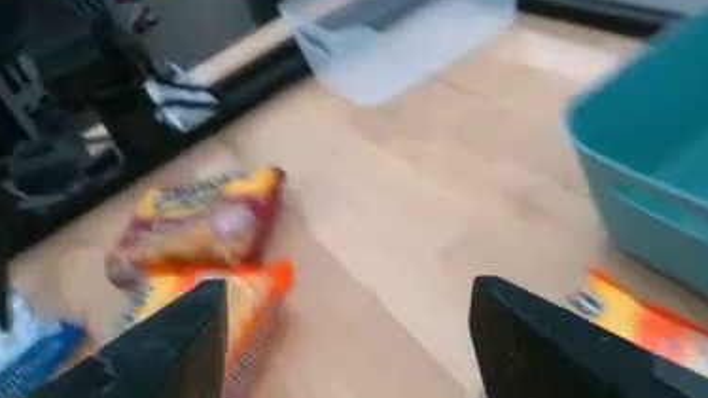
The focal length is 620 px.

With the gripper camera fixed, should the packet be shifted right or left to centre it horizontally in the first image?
Right.
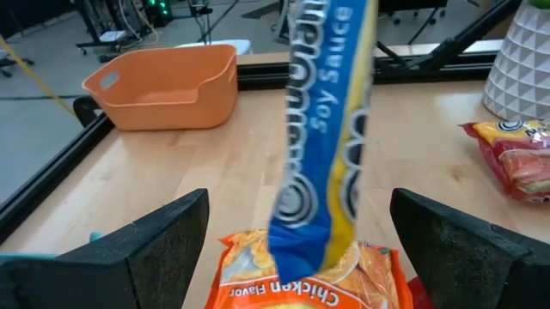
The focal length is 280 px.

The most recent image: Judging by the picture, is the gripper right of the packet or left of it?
Left.
